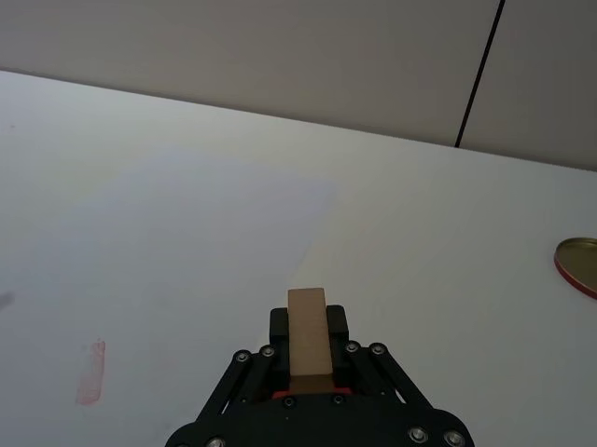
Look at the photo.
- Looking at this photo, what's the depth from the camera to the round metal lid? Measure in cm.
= 28
